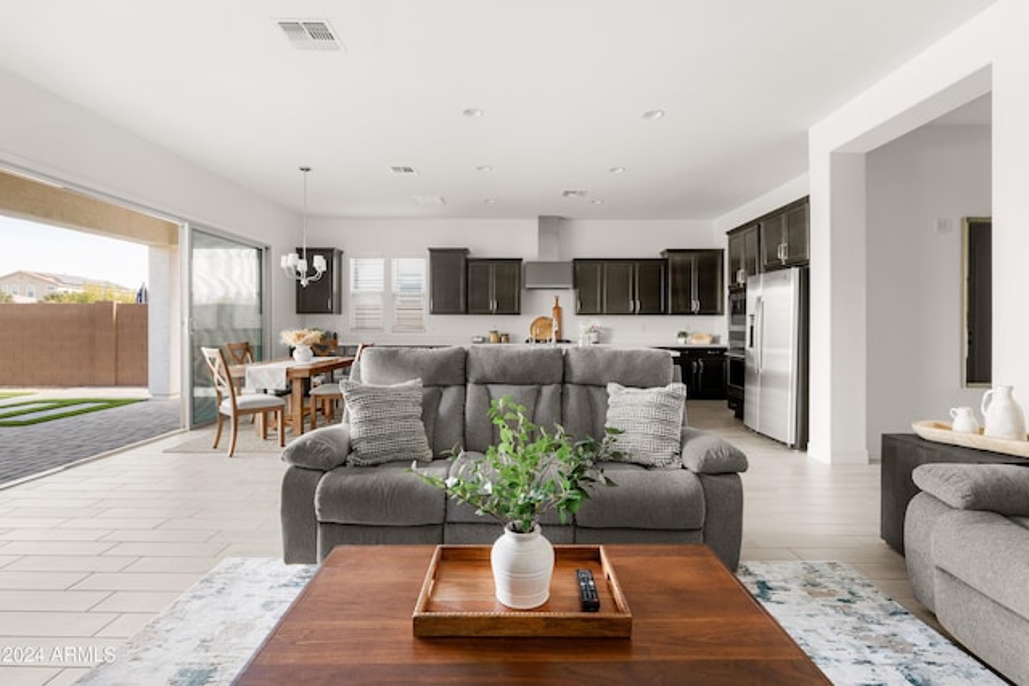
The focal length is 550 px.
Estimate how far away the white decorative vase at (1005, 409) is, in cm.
253.1
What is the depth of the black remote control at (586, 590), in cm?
146.0
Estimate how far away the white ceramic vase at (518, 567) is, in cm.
143.0
